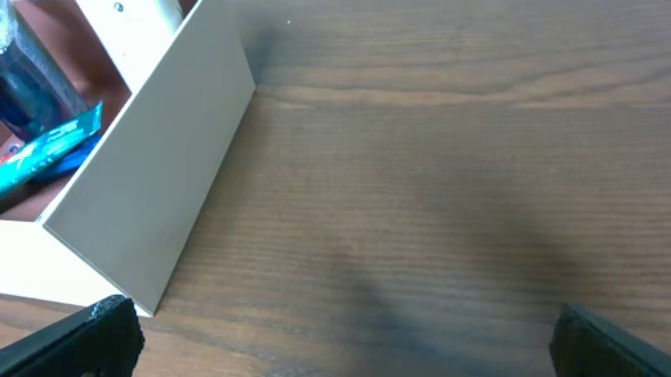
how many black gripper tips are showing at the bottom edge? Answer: there are two of them.
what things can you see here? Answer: a white box holding a dark bottle-like item, a shiny teal item and something white, on a wooden surface, plus two black gripper tips.
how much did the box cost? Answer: can't tell from the photo
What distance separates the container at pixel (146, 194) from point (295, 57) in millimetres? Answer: 192
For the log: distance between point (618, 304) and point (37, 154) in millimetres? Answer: 340
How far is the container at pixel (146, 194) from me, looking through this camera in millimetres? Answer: 219
